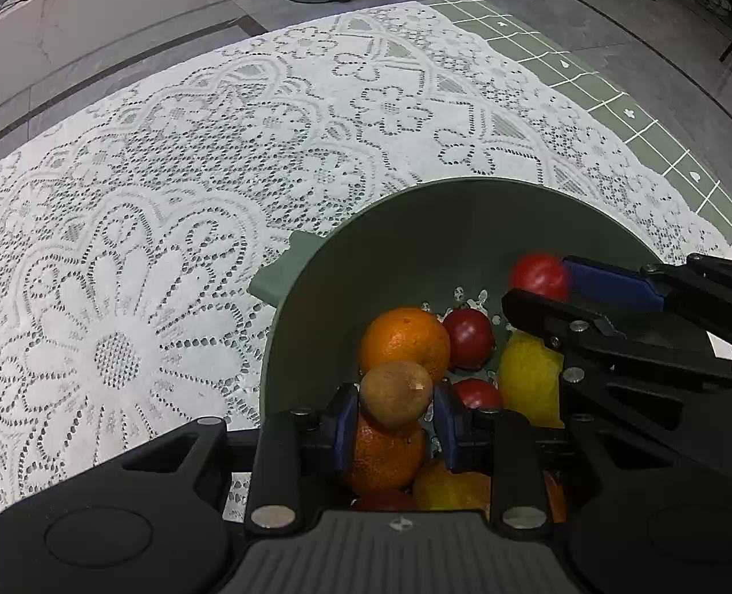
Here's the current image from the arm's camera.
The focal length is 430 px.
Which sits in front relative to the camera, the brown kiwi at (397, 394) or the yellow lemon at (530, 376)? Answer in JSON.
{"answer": "brown kiwi"}
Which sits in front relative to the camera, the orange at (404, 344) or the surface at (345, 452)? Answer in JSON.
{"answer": "surface at (345, 452)"}
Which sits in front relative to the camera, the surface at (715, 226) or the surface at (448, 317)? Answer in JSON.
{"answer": "surface at (448, 317)"}
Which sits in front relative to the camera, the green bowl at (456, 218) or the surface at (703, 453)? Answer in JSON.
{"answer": "surface at (703, 453)"}
